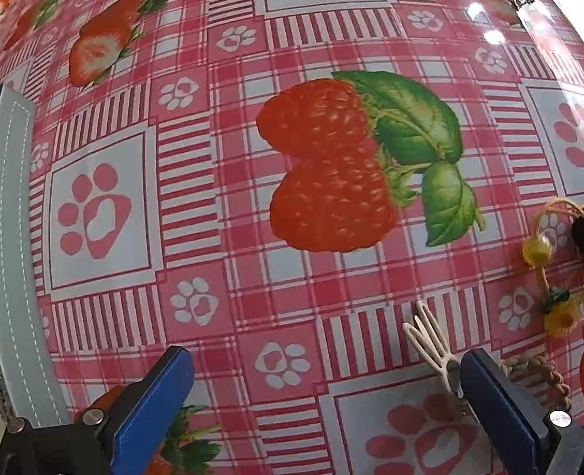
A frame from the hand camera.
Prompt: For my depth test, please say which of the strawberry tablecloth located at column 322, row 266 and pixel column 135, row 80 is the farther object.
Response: pixel column 135, row 80

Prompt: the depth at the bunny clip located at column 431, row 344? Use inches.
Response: 4.2 in

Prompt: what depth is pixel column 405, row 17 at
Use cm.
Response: 13.3 cm

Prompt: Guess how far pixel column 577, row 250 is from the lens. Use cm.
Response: 10.7 cm

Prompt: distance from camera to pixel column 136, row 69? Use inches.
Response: 5.5 in

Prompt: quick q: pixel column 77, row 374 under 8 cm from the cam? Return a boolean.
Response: false

